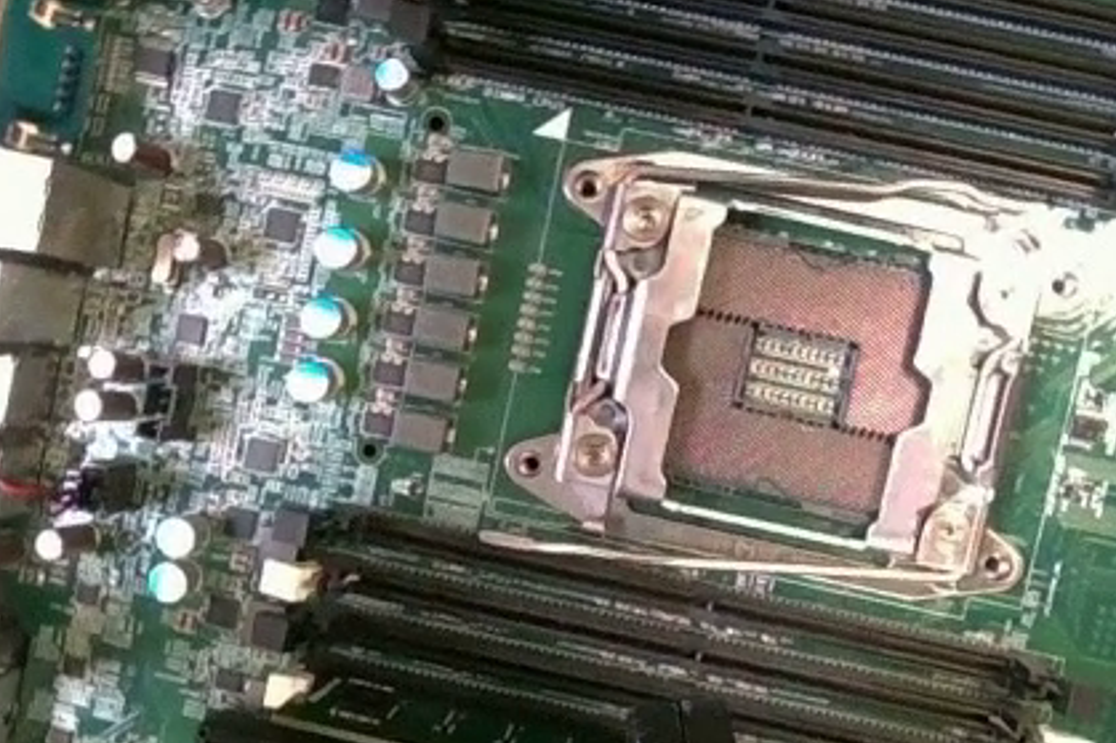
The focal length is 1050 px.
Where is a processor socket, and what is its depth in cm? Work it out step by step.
Pixel: (797, 382)
Endpoints: (581, 347), (1012, 399)
Size in the image = sqrt((1012 - 581)^2 + (399 - 347)^2) = 434 px
Actual size: about 8.3 cm
Depth = focal length * actual size / size in the image = 1050 * 8.3 / 434 = 20.1 cm
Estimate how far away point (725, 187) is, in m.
0.20
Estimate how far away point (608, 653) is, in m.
0.21
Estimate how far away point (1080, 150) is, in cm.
19.8
